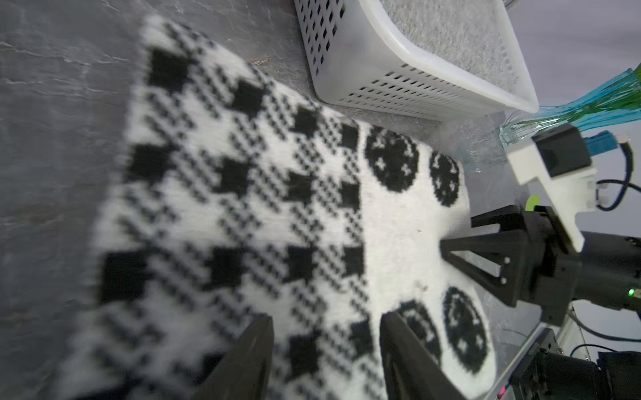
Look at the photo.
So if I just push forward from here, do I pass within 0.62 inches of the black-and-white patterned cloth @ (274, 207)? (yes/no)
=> no
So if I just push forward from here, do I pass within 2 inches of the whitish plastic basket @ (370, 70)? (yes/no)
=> no
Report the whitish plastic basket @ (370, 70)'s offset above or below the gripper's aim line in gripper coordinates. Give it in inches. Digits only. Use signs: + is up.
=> 3.6
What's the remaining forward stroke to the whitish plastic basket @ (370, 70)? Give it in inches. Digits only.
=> 4.7
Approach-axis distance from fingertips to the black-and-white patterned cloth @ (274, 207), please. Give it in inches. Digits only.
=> 2.9
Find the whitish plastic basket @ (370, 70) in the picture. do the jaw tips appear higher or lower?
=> lower
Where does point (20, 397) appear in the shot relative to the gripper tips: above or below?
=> below
